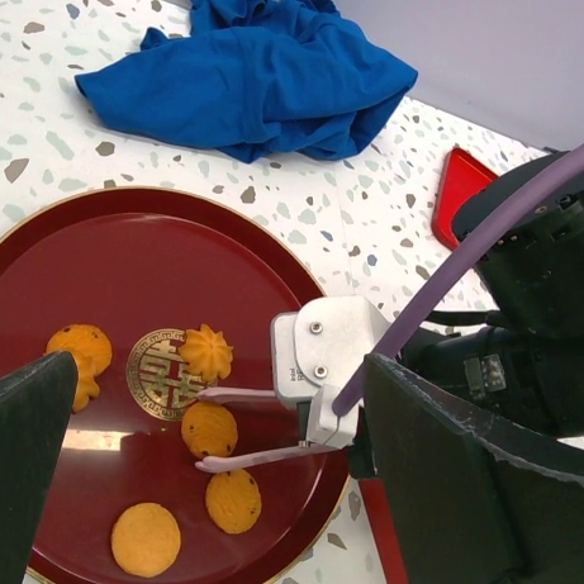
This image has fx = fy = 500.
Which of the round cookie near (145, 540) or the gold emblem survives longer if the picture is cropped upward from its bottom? the gold emblem
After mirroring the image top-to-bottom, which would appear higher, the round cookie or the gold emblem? the round cookie
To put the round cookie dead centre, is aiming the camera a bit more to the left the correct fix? yes
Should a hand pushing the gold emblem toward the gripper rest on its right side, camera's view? no
